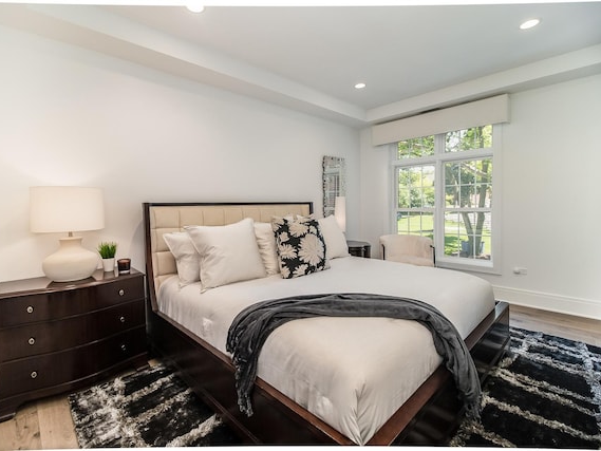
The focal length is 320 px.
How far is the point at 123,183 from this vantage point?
2677 mm

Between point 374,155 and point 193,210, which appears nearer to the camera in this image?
point 193,210

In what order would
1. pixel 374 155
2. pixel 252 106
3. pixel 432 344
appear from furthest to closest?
pixel 374 155, pixel 252 106, pixel 432 344

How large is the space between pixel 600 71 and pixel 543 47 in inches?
27.6

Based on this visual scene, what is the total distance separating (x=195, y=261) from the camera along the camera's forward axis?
247 cm

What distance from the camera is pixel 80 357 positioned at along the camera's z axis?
208 centimetres

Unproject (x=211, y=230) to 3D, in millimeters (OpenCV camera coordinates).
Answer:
(-689, 41, 2449)

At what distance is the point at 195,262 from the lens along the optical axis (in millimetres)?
2468

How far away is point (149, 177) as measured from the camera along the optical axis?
283 centimetres

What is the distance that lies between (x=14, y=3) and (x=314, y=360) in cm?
274

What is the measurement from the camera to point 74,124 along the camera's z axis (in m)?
2.42

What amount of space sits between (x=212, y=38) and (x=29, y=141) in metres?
1.60

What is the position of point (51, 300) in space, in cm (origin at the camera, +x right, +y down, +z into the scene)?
(-157, 47, 198)

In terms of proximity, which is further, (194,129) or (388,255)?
(388,255)

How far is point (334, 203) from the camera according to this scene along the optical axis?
15.1 ft

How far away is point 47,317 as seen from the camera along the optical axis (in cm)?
197

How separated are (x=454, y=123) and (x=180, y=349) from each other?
3.91 meters

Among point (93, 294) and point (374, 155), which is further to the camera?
point (374, 155)

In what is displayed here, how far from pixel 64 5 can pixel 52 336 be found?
217cm

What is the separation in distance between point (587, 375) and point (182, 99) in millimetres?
3932

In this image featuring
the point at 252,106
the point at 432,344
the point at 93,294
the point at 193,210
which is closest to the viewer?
the point at 432,344

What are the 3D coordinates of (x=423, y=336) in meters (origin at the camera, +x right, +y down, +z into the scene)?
(0.60, 0.54, 1.54)

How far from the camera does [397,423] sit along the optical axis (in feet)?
4.19
